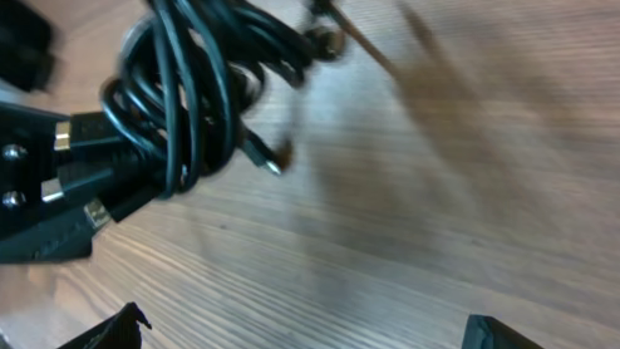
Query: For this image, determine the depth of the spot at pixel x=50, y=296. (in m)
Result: 0.590 m
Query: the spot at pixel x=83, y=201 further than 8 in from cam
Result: nope
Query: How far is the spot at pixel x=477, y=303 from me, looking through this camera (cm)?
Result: 21.1 cm
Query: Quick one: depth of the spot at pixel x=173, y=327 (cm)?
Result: 38.5 cm
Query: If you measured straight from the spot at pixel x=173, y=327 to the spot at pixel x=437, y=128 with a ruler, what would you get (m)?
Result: 0.307 m
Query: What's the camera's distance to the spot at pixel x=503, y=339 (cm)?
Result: 7.8 cm
